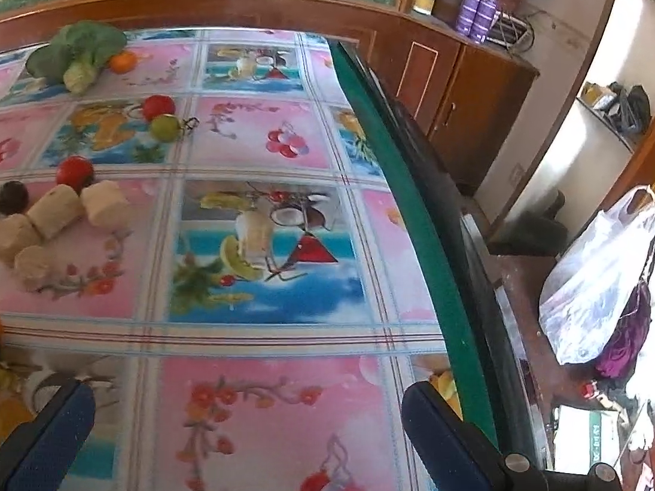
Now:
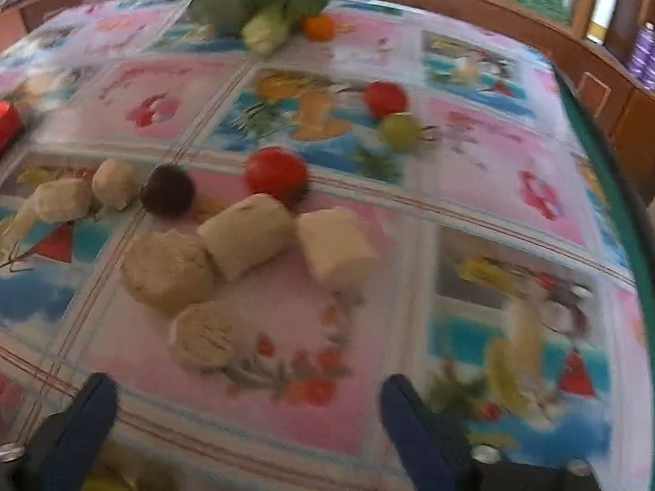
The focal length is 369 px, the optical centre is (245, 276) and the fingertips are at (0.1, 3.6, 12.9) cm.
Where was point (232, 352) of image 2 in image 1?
[47, 270]
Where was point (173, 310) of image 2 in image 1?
[17, 259]
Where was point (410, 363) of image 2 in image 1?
[161, 261]
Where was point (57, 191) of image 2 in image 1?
out of view
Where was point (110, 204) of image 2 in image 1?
out of view
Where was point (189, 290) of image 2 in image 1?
[22, 243]
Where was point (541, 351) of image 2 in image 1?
[271, 239]
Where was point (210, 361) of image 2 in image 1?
[37, 279]
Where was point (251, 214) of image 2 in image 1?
[54, 196]
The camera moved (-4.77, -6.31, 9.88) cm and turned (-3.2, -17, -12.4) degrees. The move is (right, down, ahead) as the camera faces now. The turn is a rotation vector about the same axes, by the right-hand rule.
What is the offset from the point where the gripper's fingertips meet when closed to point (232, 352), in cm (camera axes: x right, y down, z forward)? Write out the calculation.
In image 1: (47, 270)
Lens distortion: large, but it has little effect on this depth
With the camera's turn undone = (47, 270) rotated by (3.2, 17, 12.4) degrees = (178, 224)
Disparity in y = 224 − 352 = -128 px
Pixels from centre = 224 − 276 = -52 px
Depth = (focal length × move down − pixels from centre × move ahead) / disparity = (369 × (-6.31) − (-52) × 9.88) / (-128) = (-2328.39 − (-513.76)) / (-128) = -1814.63 / (-128) = 14.2 cm
Right of the camera = (x − centre x) × depth / focal length = (232 − 245) × 14.2 / 369 = -0.5 cm
Down from the camera = (y − centre y) × depth / focal length = (352 − 276) × 14.2 / 369 = 2.9 cm
From the fingertips = (right, down, depth) − fingertips = (-0.5, 2.9, 14.2) − (0.1, 3.6, 12.9) = (-0.6, -0.7, 1.3) cm
Would the fingertips close on that exact spot? maybe
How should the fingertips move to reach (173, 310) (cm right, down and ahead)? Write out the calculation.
In image 1: (17, 259)
Lens distortion: too large to triangulate
Depth by eye ≈ 14.8 cm
Right of the camera = (x − centre x) × depth / focal length = (173 − 245) × 14.8 / 369 = -2.9 cm
Down from the camera = (y − centre y) × depth / focal length = (310 − 276) × 14.8 / 369 = 1.4 cm
From the fingertips = (right, down, depth) − fingertips = (-2.9, 1.4, 14.8) − (0.1, 3.6, 12.9) = (-3.0, -2.2, 1.9) cm
Would the fingertips close on that exact spot? no
